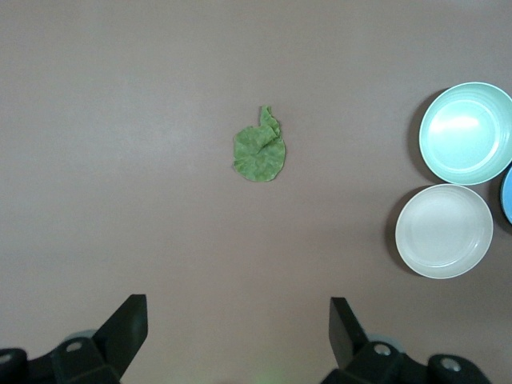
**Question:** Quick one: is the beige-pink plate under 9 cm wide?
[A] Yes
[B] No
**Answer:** [B] No

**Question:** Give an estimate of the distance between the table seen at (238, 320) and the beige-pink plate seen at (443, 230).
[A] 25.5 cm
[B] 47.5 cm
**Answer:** [B] 47.5 cm

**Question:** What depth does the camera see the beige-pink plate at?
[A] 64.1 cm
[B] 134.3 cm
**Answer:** [A] 64.1 cm

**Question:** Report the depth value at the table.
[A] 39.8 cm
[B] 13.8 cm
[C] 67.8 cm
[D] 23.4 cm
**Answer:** [C] 67.8 cm

